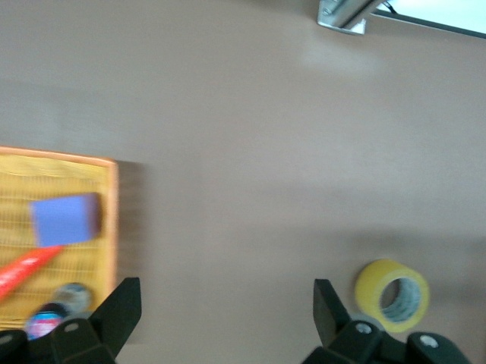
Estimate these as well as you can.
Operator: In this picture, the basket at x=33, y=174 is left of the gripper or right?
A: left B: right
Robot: A
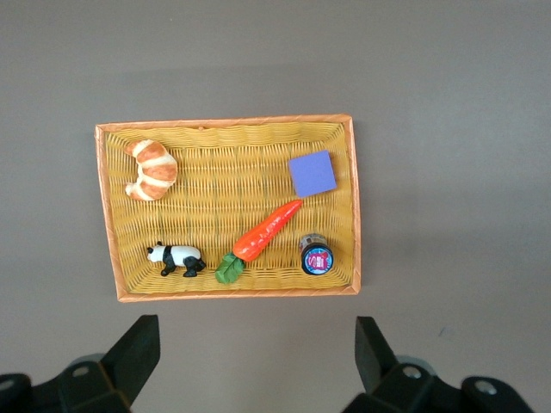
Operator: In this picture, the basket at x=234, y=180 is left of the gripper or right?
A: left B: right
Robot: A
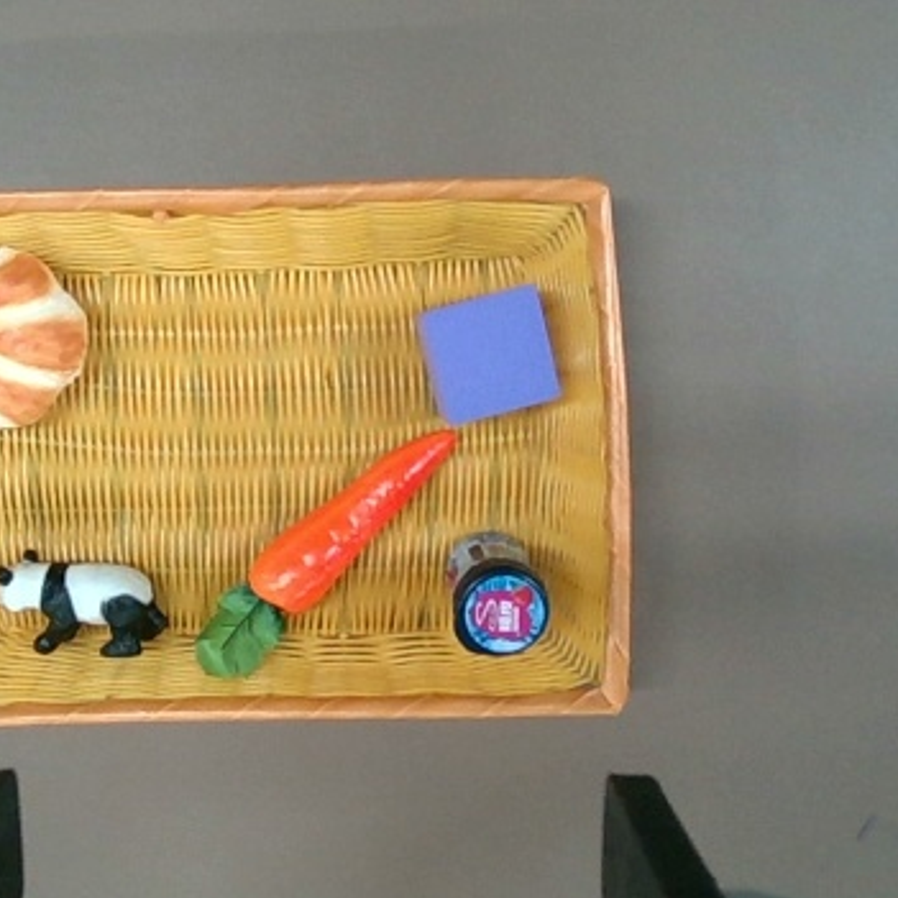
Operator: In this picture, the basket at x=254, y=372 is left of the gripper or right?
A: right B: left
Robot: B
